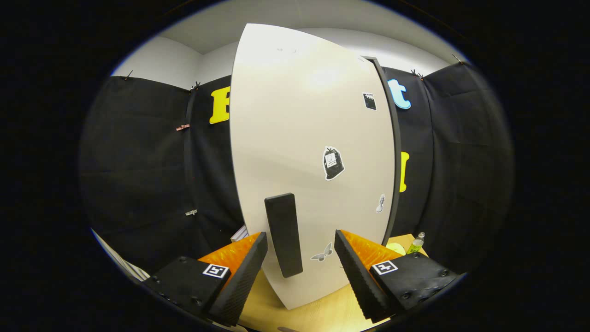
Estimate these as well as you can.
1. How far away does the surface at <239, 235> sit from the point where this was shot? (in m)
That's 0.568 m.
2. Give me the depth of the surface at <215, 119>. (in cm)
Somewhere near 84.7 cm.
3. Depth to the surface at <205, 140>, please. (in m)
It's roughly 0.870 m from the lens.
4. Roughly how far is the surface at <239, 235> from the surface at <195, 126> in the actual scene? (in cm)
Best guess: 88.0 cm.
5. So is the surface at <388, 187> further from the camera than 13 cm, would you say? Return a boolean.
True
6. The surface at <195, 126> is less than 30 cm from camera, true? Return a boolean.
False
